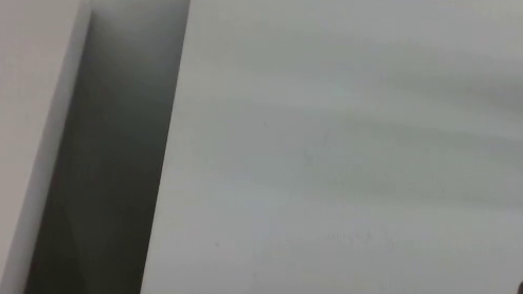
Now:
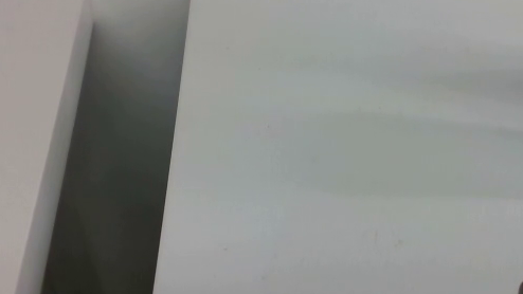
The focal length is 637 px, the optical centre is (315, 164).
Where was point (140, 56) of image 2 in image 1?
[138, 48]
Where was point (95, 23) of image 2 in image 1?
[94, 13]
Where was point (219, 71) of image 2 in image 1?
[218, 67]
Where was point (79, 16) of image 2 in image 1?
[79, 4]
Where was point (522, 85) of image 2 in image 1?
[519, 96]
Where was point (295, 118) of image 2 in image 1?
[292, 118]
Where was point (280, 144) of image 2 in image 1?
[276, 142]
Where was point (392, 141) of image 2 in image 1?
[388, 145]
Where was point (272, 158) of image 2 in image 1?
[268, 156]
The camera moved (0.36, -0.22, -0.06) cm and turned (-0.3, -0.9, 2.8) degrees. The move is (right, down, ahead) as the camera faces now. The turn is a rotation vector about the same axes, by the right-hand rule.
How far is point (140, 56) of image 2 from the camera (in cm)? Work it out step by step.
Match in image 1: (138, 48)
Lens distortion: small
Without the rotation = (138, 48) rotated by (0.3, 0.9, -2.8) degrees = (143, 54)
Parallax in x = 143 - 140 = 3 px, too small to triangulate
Estimated depth ≈ 62.7 cm
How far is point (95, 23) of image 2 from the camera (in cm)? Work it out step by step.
Match in image 1: (94, 13)
Lens distortion: small
Without the rotation = (94, 13) rotated by (0.3, 0.9, -2.8) degrees = (98, 21)
Parallax in x = 98 - 95 = 3 px, too small to triangulate
Estimated depth ≈ 60.1 cm
